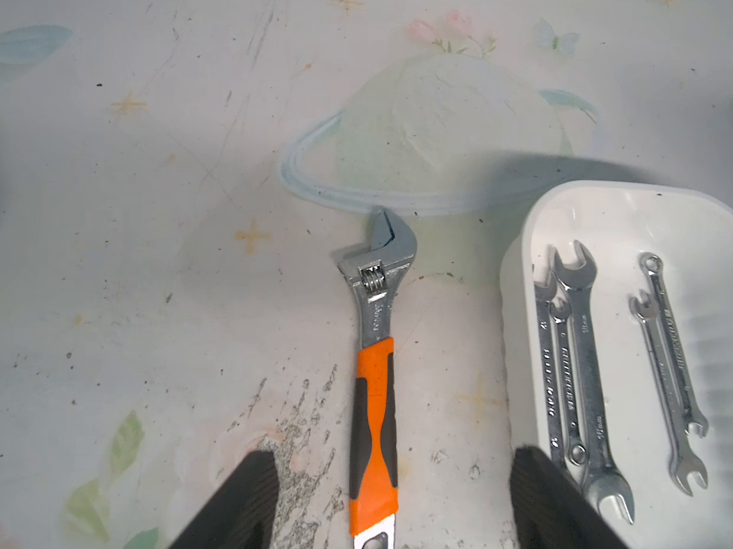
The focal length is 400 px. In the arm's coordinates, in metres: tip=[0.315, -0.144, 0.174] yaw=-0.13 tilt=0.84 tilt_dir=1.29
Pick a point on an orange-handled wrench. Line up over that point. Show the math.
Orange-handled wrench: pixel (374, 401)
Where the gripper would land: (351, 411)
Offset right in the image ≈ 0.013 m
Offset up in the image ≈ 0.006 m
Image right, in the arm's axes = (cos(yaw), sin(yaw)) = (cos(-0.13), sin(-0.13)) = (0.992, -0.130)
Image up, in the arm's axes = (-sin(yaw), cos(yaw)) = (0.130, 0.992)
Move = offset right × image right + offset up × image up = 0.013 × (0.992, -0.130) + 0.006 × (0.130, 0.992) = (0.014, 0.004) m
Target = tip + move = (0.315, -0.144) + (0.014, 0.004) = (0.329, -0.140) m
Distance to move = √(0.014² + 0.004²) = 0.015 m
Lined up already (within 0.02 m)? 0.015 < 0.02, so yes
